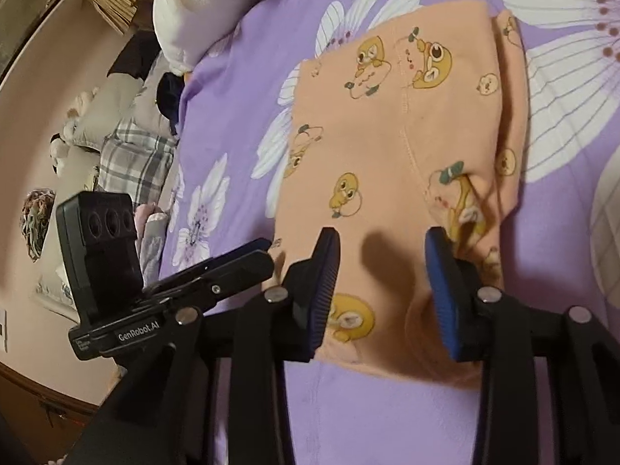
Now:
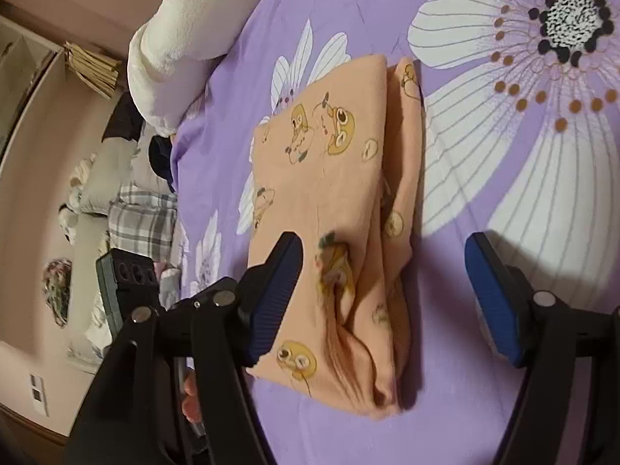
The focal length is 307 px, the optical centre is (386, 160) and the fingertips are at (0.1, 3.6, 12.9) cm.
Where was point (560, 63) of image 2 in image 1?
out of view
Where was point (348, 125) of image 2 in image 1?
[443, 62]
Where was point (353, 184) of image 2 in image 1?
[471, 116]
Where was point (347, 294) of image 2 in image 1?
[475, 232]
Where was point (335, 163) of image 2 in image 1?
[427, 97]
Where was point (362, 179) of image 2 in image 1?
[488, 111]
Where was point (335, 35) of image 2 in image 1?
out of view
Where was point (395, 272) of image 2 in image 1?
[504, 215]
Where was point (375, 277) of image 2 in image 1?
[492, 217]
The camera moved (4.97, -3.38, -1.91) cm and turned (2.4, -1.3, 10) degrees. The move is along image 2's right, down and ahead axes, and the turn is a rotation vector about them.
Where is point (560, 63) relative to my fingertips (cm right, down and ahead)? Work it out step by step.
Same point in image 1: out of view, so can't triangulate
Depth ≈ 11.7 cm
Right of the camera ≈ 7.8 cm
Down from the camera ≈ -4.4 cm
Offset = (right, down, depth) − fingertips = (7.8, -4.4, 11.7) − (0.1, 3.6, 12.9) = (7.7, -8.0, -1.2) cm
Between the fingers? no
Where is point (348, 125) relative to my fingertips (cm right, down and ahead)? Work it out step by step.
Same point in image 1: (443, 62)
Lens distortion: small
Corrected for the turn = (443, 62) rotated by (-2.4, 1.3, -10) degrees = (433, 67)
Disparity in x = 433 − 348 = 85 px
Pixels from centre = 433 − 386 = 47 px
Depth = (focal length × move right − pixels from centre × move ahead) ÷ disparity = (307 × 4.97 − 47 × (-1.91)) ÷ 85 = (1525.79 − (-89.77)) ÷ 85 = 1615.56 ÷ 85 = 19.0 cm
Right of the camera = (x − centre x) × depth ÷ focal length = (348 − 386) × 19.0 ÷ 307 = -2.4 cm
Down from the camera = (y − centre y) × depth ÷ focal length = (125 − 160) × 19.0 ÷ 307 = -2.2 cm
Offset = (right, down, depth) − fingertips = (-2.4, -2.2, 19.0) − (0.1, 3.6, 12.9) = (-2.5, -5.8, 6.1) cm
Between the fingers? no
